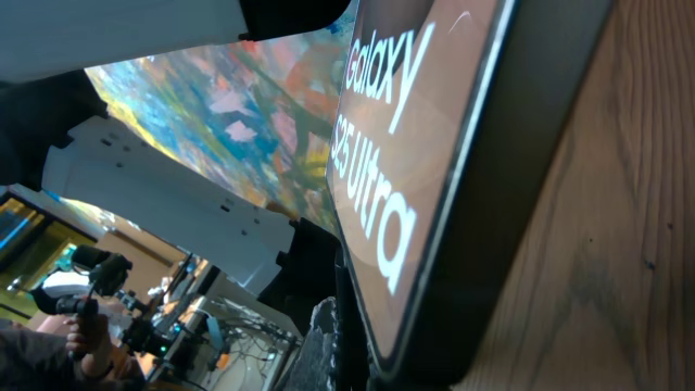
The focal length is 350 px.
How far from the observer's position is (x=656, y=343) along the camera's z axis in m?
0.210

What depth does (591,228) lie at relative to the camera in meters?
0.288

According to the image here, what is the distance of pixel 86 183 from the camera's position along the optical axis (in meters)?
0.263

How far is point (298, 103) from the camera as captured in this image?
1049 mm

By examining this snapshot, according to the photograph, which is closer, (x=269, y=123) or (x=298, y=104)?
(x=298, y=104)

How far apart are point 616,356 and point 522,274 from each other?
0.325 feet

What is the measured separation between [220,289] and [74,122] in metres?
1.226

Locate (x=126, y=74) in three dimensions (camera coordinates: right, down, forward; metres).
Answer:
(-0.813, -0.445, 1.303)

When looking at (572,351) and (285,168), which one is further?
(285,168)

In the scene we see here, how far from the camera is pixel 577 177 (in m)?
0.329

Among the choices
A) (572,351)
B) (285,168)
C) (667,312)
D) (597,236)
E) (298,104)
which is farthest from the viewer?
(285,168)

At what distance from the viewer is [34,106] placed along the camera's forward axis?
24.9cm

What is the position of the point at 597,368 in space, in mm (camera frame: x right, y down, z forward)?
(164, 113, 226)

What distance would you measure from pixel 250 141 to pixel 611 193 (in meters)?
1.194

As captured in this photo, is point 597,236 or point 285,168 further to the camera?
point 285,168

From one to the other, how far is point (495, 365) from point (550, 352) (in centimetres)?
4.6

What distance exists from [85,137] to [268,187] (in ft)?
4.212

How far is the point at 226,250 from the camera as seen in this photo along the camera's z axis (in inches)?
11.83

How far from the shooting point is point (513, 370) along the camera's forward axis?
0.270 meters

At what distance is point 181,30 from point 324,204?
1.281 metres

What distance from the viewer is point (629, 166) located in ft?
0.960

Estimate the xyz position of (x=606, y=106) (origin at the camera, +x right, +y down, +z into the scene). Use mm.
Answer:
(264, -87, 351)

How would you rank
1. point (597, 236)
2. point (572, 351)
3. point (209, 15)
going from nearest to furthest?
point (209, 15), point (572, 351), point (597, 236)
